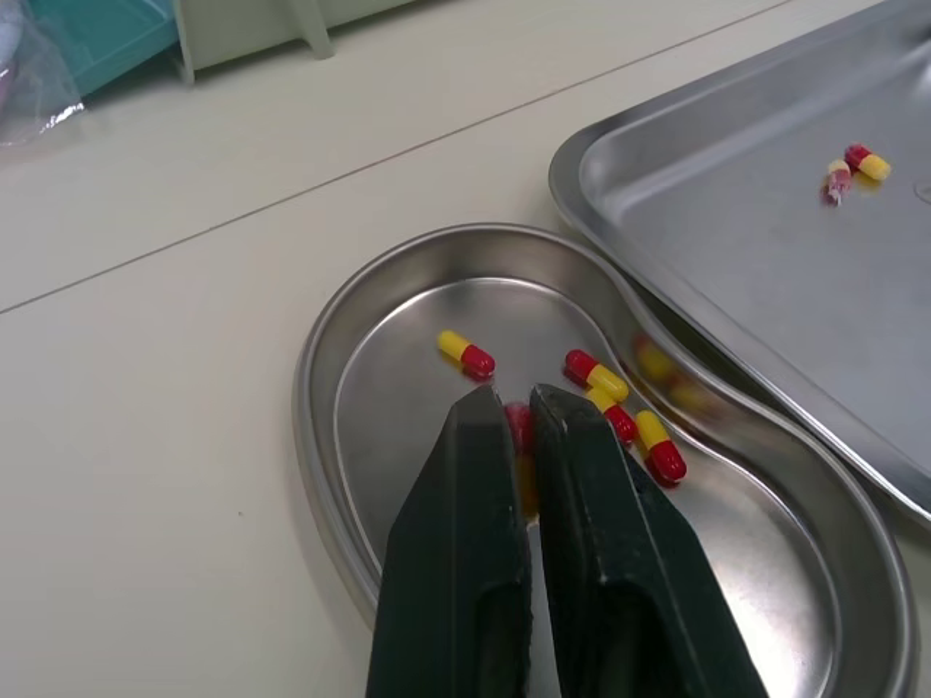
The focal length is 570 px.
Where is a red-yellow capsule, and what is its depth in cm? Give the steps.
Pixel: (664, 458)
Endpoints: (637, 413), (676, 482)
Size in the image = √((676 − 637)² + (482 − 413)²) = 79 px
True size ≈ 2.3 cm
Depth = focal length × true size ÷ size in the image = 570 × 2.3 ÷ 79 = 16.6 cm
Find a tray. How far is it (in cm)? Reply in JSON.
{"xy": [803, 556], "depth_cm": 15.1}
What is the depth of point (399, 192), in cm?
26.8
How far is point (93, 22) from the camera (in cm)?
32.6
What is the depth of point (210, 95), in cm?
33.9
